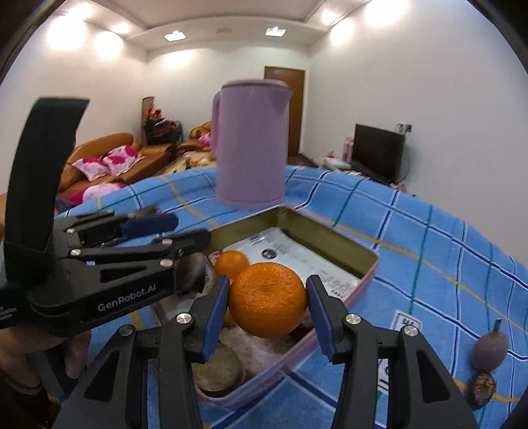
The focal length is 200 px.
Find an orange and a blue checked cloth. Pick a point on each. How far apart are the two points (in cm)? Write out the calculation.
Orange: at (268, 301), depth ≈ 10.0 cm
Blue checked cloth: at (416, 274), depth ≈ 21.7 cm
Gap across the image ≈ 20.8 cm
Depth gap = 21.7 - 10.0 = 11.7 cm
Straight-line distance = √(gap across the image² + depth gap²) = √(20.8² + 11.7²) = 23.9 cm
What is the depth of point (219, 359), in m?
0.104
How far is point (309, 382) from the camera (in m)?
0.120
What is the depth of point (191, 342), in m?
0.064
